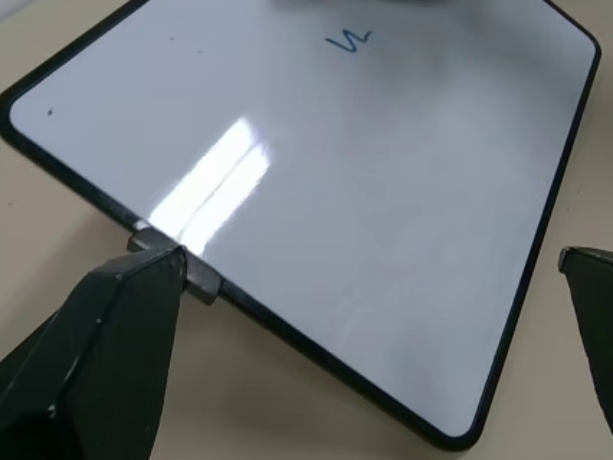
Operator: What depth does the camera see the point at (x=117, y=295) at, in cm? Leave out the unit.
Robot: 7.3
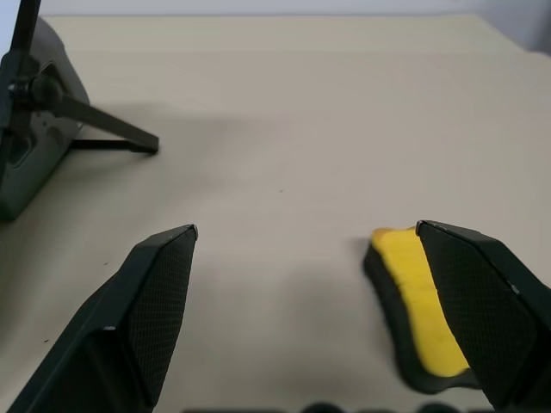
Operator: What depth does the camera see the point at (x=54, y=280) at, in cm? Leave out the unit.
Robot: 16.7
